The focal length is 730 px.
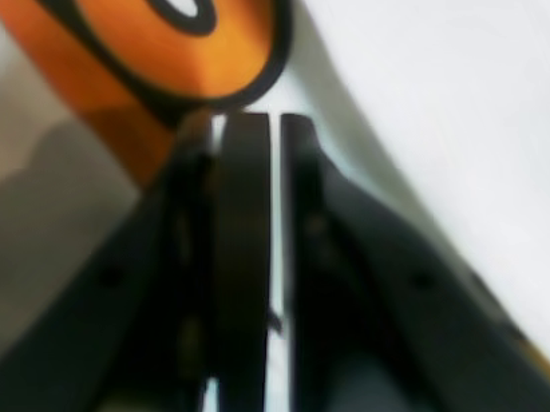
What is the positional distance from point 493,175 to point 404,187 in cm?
2.0

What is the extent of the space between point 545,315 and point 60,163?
0.379 ft

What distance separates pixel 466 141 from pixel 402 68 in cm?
2.2

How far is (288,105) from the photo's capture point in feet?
0.507

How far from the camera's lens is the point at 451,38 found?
15.8 cm

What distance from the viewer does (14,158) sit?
0.148 meters

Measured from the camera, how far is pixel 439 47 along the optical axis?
0.158 m

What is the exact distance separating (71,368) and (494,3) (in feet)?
0.407

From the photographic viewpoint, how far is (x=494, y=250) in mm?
168

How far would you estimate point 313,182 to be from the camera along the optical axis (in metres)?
0.102

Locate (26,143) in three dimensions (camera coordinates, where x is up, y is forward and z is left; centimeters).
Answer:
(1.3, 14.8, 5.0)

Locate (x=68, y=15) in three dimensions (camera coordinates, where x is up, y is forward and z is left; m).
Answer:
(0.037, 0.145, 0.041)

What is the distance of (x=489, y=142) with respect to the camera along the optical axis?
0.164 metres

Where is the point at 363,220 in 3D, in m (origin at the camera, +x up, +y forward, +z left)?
(-0.002, 0.095, -0.011)

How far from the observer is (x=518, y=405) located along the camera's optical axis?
67 millimetres

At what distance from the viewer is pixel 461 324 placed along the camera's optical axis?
0.256 ft
